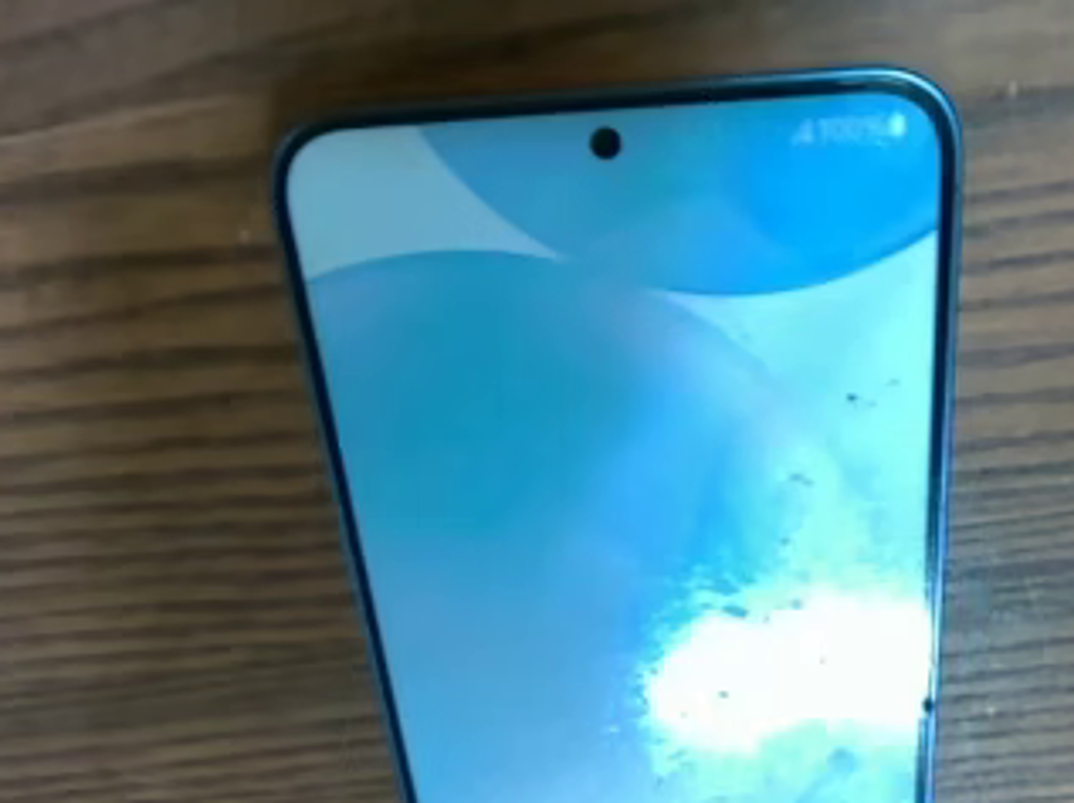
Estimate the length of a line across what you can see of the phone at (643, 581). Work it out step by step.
True size ~ 7.3 cm
Edges: (359, 593), (938, 570)
Size in pixels = sqrt((938 - 359)**2 + (593 - 570)**2) = 579 px
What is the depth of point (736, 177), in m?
0.115
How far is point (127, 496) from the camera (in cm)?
14.9
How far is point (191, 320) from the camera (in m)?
0.138
